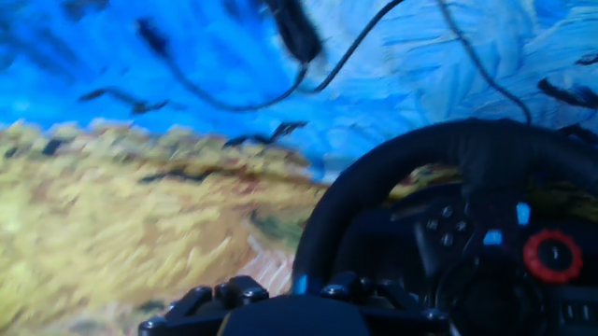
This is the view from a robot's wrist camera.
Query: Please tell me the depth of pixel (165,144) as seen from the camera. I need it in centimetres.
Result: It's about 45.6 cm away.
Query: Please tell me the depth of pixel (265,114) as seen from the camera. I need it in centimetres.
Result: It's about 42.3 cm away.
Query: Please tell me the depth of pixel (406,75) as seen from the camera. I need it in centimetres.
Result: It's about 38.5 cm away.
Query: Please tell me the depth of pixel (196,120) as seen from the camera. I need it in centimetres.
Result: It's about 43.9 cm away.
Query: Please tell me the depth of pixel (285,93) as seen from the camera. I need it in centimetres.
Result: It's about 41.0 cm away.
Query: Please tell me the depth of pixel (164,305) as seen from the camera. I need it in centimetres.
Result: It's about 55.8 cm away.
